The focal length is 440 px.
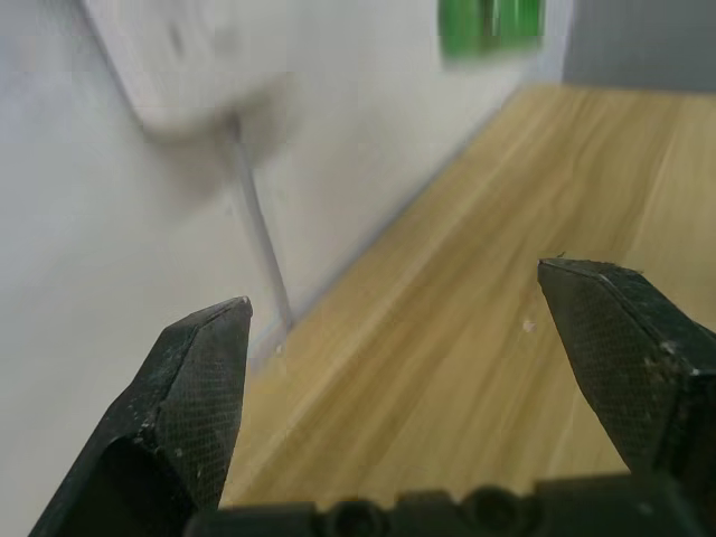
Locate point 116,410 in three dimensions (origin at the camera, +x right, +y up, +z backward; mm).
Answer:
(-36, -21, -63)

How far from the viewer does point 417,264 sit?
1.236 ft

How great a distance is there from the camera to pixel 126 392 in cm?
6.6

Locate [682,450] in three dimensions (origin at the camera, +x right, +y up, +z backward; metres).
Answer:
(0.045, -0.026, -0.061)

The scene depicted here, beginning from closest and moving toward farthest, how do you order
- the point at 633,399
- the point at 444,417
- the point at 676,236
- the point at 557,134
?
the point at 633,399
the point at 444,417
the point at 676,236
the point at 557,134

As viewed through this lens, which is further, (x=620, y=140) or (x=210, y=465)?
(x=620, y=140)

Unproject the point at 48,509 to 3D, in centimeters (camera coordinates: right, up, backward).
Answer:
(-3.9, -3.0, -5.4)

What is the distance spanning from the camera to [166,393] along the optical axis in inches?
2.53

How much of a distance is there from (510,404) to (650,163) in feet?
1.08

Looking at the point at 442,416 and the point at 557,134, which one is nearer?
the point at 442,416

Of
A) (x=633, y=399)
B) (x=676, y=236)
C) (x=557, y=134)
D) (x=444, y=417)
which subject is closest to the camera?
(x=633, y=399)

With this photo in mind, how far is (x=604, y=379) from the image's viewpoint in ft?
0.26

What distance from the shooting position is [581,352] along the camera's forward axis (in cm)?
8.7

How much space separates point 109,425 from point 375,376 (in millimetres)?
245

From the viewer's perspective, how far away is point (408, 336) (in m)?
0.32

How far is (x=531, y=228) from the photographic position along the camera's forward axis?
0.40 m

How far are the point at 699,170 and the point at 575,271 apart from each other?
45.5cm

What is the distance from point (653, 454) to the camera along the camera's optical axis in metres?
0.07

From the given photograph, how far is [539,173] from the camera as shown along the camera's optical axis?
18.21 inches

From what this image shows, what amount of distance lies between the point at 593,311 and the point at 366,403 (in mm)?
220

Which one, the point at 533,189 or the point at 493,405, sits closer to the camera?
the point at 493,405

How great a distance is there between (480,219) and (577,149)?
169mm

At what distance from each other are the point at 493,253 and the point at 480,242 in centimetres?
1.9
